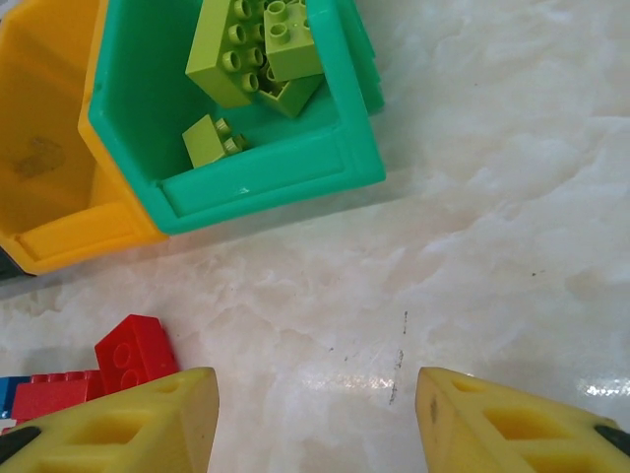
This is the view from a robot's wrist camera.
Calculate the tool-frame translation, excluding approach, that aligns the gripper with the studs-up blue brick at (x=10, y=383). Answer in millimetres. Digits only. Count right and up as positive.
(-183, -105)

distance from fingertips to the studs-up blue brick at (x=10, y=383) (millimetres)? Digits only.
234

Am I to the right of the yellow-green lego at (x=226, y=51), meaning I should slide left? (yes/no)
yes

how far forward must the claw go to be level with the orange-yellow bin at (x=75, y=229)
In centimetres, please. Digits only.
13.6

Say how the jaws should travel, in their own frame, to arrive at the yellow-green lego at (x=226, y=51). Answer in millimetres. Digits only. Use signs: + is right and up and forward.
(-43, 74, 140)

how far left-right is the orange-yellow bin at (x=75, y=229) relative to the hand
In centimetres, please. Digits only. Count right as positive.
-14.0

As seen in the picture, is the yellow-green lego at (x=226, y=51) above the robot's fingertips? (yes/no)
yes

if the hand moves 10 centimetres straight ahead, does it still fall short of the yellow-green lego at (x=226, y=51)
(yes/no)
yes

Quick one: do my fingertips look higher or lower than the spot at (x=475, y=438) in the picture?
higher

